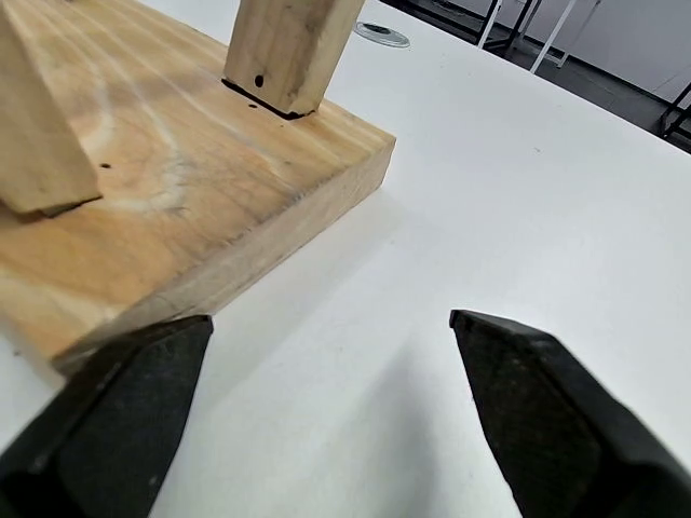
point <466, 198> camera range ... 0.20 metres
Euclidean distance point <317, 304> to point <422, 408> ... 0.05 metres
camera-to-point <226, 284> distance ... 0.11 metres
